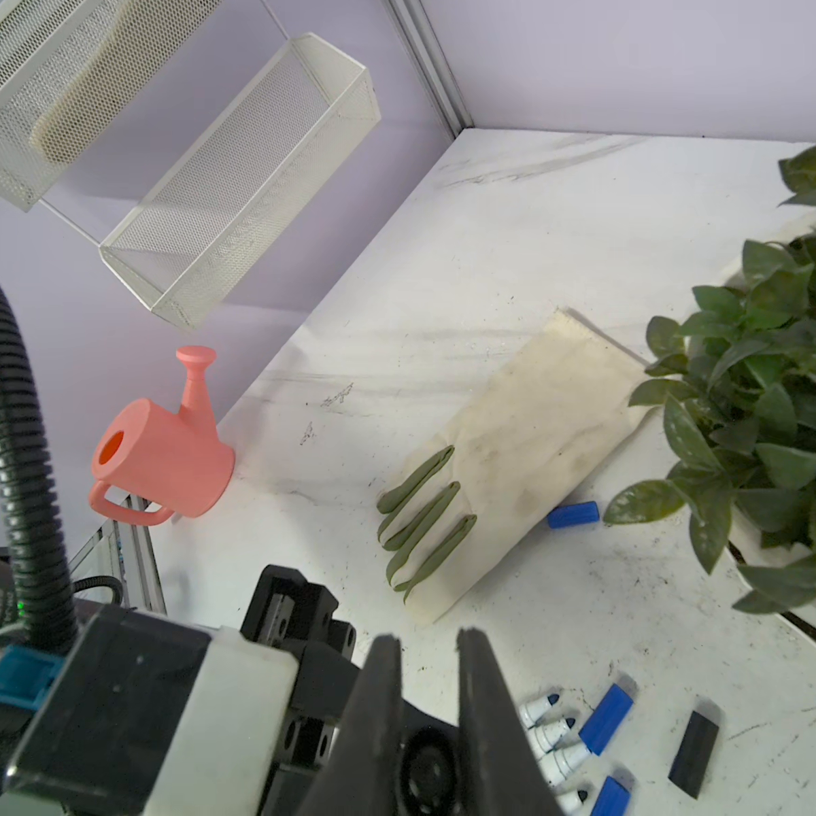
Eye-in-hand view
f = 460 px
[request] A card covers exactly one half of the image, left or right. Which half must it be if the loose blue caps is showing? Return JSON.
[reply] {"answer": "left"}
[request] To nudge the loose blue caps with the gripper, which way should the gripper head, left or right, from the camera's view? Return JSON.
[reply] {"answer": "right"}
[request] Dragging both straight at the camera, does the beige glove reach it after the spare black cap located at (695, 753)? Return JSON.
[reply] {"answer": "yes"}
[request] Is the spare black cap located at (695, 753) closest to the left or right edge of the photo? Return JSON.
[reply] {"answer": "right"}
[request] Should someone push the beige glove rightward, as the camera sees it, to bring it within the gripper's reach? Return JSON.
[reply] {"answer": "no"}
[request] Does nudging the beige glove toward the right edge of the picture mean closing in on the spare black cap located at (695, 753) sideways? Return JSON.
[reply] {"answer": "yes"}
